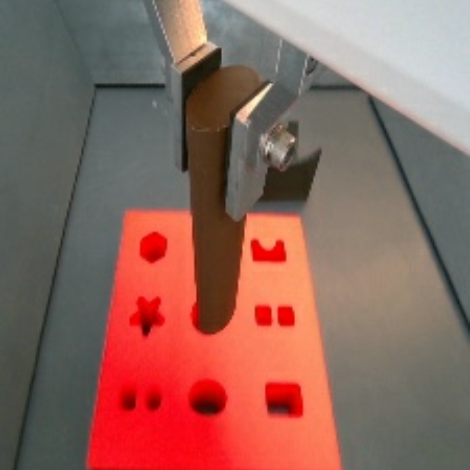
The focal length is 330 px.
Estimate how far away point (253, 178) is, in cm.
12.2
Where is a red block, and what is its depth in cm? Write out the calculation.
Location: (247, 402)
Opposite edges: (107, 343), (322, 351)
Apparent span = √((322 - 107)² + (351 - 343)²) = 215 px
Physical span ≈ 22.5 cm
Distance = focal length × physical span / apparent span = 330 × 22.5 / 215 = 34.5 cm
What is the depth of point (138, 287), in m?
0.375
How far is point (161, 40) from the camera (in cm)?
11.9
